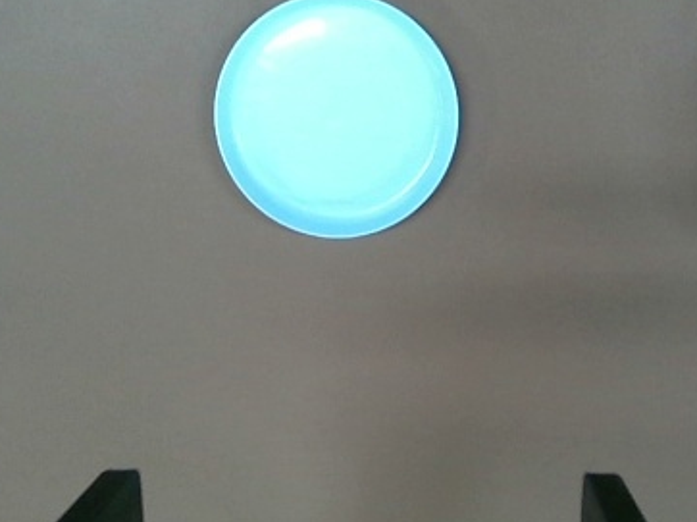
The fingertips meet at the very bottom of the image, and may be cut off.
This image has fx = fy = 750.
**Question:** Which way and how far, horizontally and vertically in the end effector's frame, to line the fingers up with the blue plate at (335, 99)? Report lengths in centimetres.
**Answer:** 4.7 cm left, 12.9 cm up.

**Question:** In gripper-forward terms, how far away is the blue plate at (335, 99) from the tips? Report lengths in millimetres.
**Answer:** 428 mm.

